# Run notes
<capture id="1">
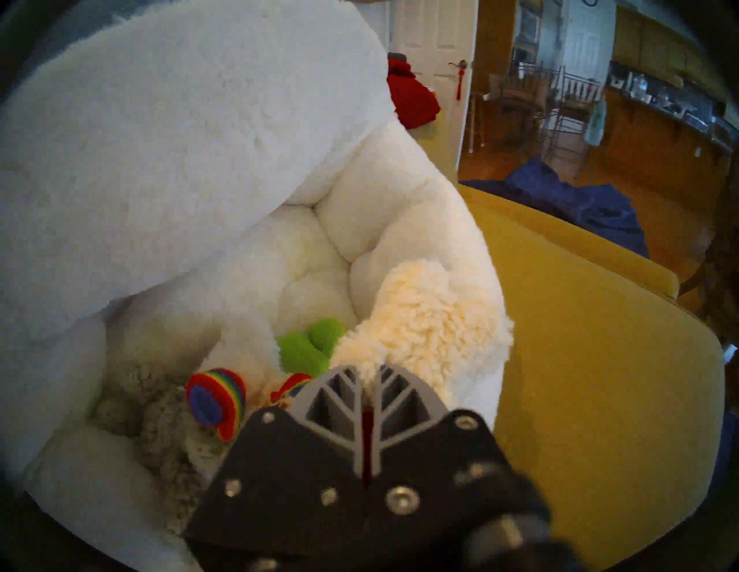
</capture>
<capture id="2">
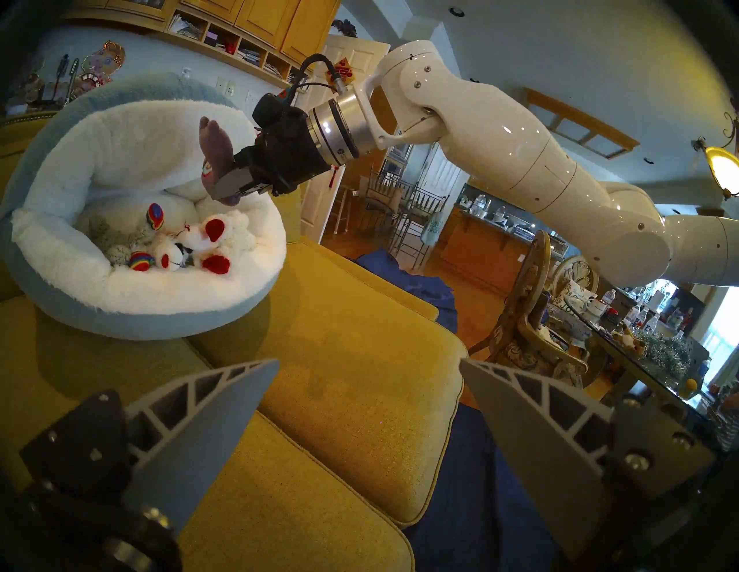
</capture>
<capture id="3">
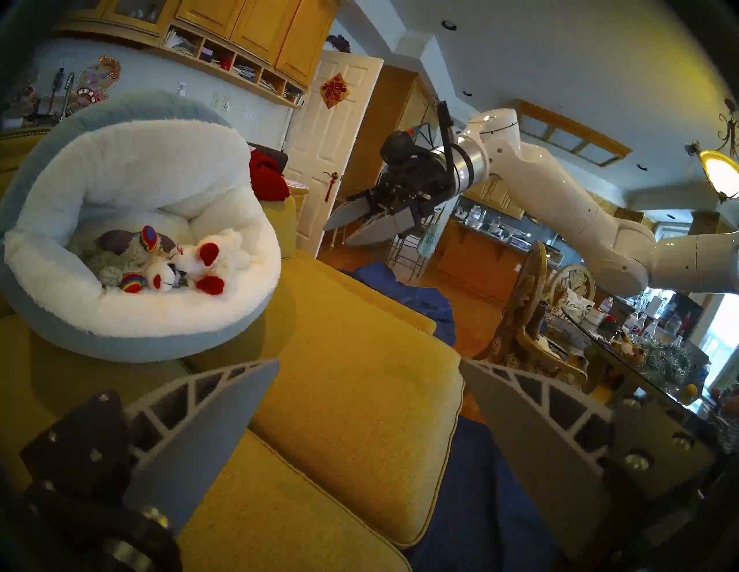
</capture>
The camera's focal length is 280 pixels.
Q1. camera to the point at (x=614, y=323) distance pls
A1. 59.1 inches

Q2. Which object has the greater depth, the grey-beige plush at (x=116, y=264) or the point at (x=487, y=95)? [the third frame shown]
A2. the point at (x=487, y=95)

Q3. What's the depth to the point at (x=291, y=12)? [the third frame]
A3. 66.7 inches

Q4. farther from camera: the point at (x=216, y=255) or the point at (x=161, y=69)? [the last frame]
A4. the point at (x=161, y=69)

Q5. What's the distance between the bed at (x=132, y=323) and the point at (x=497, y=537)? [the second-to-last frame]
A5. 52.4 inches

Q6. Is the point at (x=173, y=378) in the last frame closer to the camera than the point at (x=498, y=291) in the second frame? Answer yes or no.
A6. yes

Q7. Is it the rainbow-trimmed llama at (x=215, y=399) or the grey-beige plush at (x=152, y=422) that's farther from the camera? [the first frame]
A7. the grey-beige plush

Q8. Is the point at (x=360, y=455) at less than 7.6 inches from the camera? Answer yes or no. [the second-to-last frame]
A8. no

